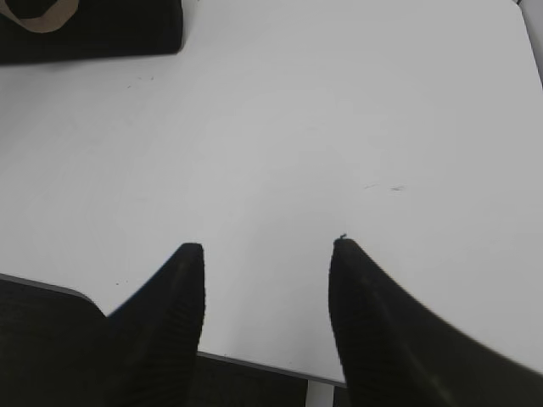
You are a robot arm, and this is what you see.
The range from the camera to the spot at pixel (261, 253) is 28.8 cm.
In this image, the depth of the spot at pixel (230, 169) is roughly 32.5 cm.
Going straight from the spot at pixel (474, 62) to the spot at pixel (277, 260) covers 26.8 cm.
